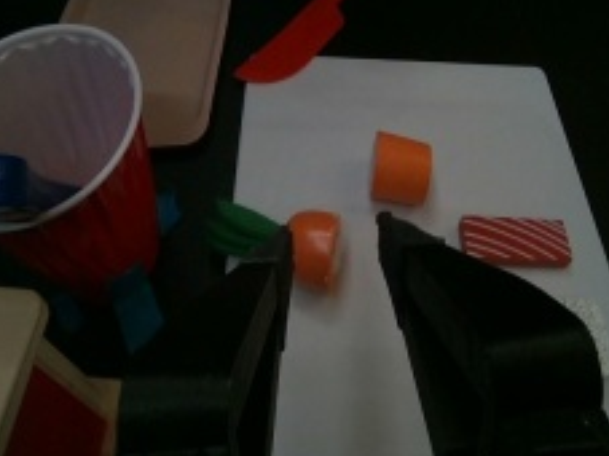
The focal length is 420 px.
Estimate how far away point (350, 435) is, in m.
0.24
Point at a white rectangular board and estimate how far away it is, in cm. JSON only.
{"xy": [519, 122], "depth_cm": 35.2}
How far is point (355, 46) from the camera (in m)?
0.39
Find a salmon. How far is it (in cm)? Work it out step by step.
Position in the image: (513, 237)
Opposite edges: (459, 239), (569, 244)
Apparent span = √((569 − 459)² + (244 − 239)²) = 110 px
Physical span ≈ 7.5 cm
Distance = focal length × physical span ÷ apparent span = 420 × 7.5 ÷ 110 = 28.6 cm
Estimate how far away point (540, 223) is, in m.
0.29
